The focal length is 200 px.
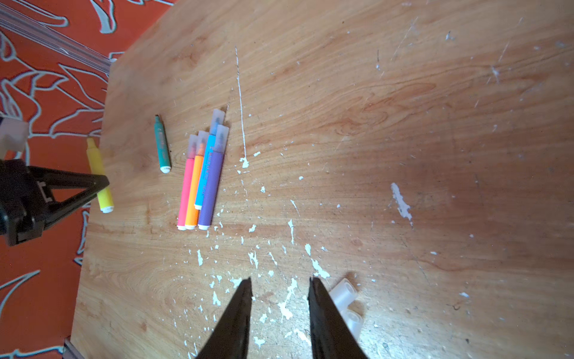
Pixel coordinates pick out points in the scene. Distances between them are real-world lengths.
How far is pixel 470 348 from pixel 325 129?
0.181 meters

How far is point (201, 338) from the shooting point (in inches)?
10.03

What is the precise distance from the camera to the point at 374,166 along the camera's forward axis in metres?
0.174

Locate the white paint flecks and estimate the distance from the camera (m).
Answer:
[253, 258], 0.230 m

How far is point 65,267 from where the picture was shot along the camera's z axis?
0.530 meters

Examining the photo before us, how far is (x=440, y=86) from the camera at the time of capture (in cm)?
15.6

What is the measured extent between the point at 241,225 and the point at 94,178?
0.239 metres

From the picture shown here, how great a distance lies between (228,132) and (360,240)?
20.9 cm

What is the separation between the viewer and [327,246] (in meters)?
0.186

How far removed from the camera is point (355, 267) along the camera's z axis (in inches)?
6.73

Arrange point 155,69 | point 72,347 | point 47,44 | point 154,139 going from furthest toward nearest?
point 47,44 → point 72,347 → point 155,69 → point 154,139

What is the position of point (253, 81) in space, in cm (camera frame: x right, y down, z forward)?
(-3.6, -11.6, 27.0)

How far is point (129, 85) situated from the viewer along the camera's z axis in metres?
0.510

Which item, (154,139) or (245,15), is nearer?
(245,15)

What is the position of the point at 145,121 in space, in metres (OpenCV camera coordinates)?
(-0.291, -0.106, 0.433)

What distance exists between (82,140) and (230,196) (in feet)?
2.025

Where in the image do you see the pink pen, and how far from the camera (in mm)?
[185,192], 296 mm

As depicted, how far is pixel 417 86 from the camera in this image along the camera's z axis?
0.541ft

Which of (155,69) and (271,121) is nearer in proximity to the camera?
(271,121)
